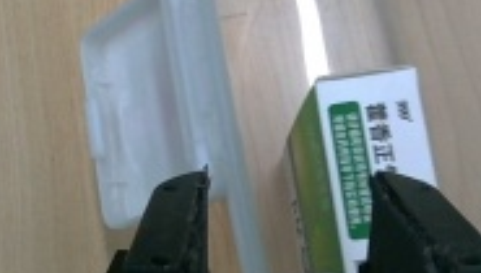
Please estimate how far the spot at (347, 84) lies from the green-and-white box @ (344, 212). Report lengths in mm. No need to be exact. 34
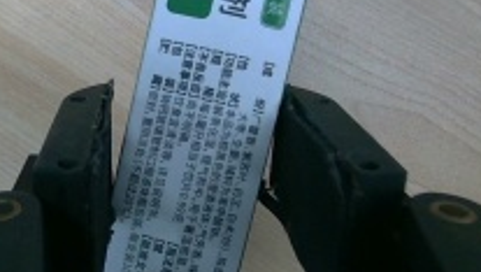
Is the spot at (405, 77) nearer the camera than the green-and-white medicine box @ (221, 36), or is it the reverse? green-and-white medicine box @ (221, 36)
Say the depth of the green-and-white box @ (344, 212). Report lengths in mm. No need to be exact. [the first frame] 144
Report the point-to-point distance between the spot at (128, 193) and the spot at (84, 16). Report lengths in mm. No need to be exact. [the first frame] 114
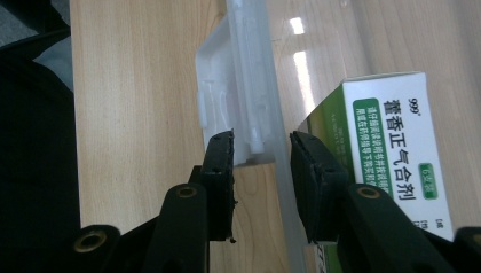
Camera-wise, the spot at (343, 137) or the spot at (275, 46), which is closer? spot at (343, 137)
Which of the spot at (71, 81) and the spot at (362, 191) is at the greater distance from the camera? spot at (71, 81)
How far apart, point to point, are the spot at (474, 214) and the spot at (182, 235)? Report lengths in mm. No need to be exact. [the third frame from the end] 193
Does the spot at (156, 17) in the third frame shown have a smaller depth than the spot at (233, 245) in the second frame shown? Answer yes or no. No.
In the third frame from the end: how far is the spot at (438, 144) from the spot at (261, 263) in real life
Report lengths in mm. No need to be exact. 93
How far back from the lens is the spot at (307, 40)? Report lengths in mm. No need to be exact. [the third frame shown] 188
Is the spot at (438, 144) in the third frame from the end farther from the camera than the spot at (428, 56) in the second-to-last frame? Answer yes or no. Yes.
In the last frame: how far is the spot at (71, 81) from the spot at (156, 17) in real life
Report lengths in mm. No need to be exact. 170
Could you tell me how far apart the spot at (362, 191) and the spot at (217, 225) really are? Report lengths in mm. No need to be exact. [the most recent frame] 43
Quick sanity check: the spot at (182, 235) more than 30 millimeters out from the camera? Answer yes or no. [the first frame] Yes.
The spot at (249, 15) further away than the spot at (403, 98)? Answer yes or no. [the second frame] No.
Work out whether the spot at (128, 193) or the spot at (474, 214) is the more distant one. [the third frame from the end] spot at (474, 214)
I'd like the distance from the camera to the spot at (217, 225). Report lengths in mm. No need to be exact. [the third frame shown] 77
